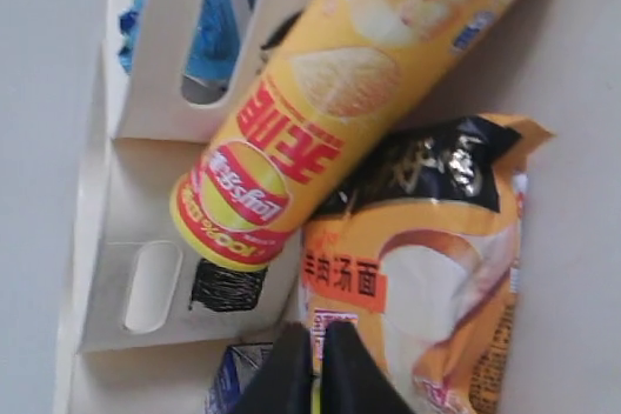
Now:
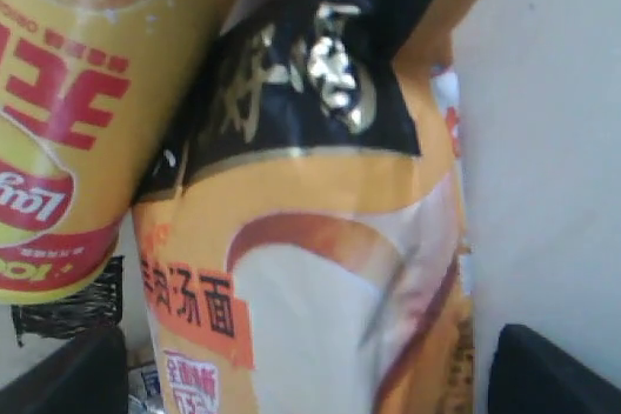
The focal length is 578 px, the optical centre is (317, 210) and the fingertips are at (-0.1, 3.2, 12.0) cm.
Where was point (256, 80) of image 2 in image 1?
[418, 163]
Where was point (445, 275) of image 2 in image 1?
[502, 275]
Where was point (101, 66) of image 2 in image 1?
[329, 143]
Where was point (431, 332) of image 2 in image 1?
[489, 303]
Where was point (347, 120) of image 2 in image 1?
[465, 190]
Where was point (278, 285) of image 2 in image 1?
[411, 263]
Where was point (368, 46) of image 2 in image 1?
[482, 158]
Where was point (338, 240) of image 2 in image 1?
[449, 245]
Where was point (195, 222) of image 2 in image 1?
[359, 232]
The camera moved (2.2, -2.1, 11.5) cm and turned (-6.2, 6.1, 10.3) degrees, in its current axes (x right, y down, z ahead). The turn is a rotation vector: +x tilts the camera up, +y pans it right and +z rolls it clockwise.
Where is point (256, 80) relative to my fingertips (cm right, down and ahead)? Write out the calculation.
Same point in image 1: (418, 163)
Lens distortion: small
With the camera's turn undone = (418, 163) rotated by (6.2, -6.1, -10.3) degrees = (341, 88)
Parallax in x = 341 − 256 = 85 px
Pixels from centre = 341 − 317 = 24 px
Depth = (focal length × move right − pixels from centre × move ahead) ÷ parallax = (578 × 2.2 − 24 × 11.5) ÷ 85 = (1271.6 − 276) ÷ 85 = 995.6 ÷ 85 = 11.7 cm
Right of the camera = (x − centre x) × depth ÷ focal length = (256 − 317) × 11.7 ÷ 578 = -1.2 cm
Down from the camera = (y − centre y) × depth ÷ focal length = (80 − 210) × 11.7 ÷ 578 = -2.6 cm
Offset = (right, down, depth) − fingertips = (-1.2, -2.6, 11.7) − (-0.1, 3.2, 12.0) = (-1.1, -5.8, -0.3) cm
Would closing now pinch that exact spot? no
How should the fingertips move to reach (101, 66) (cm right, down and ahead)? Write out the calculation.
Same point in image 1: (329, 143)
Lens distortion: small
With the camera's turn undone = (329, 143) rotated by (6.2, -6.1, -10.3) degrees = (249, 83)
Parallax in x = 249 − 101 = 148 px
Pixels from centre = 249 − 317 = -68 px
Depth = (focal length × move right − pixels from centre × move ahead) ÷ parallax = (578 × 2.2 − (-68) × 11.5) ÷ 148 = (1271.6 − (-782)) ÷ 148 = 2053.6 ÷ 148 = 13.9 cm
Right of the camera = (x − centre x) × depth ÷ focal length = (101 − 317) × 13.9 ÷ 578 = -5.2 cm
Down from the camera = (y − centre y) × depth ÷ focal length = (66 − 210) × 13.9 ÷ 578 = -3.5 cm
Offset = (right, down, depth) − fingertips = (-5.2, -3.5, 13.9) − (-0.1, 3.2, 12.0) = (-5.1, -6.7, 1.9) cm
Would closing now pinch that exact spot? no
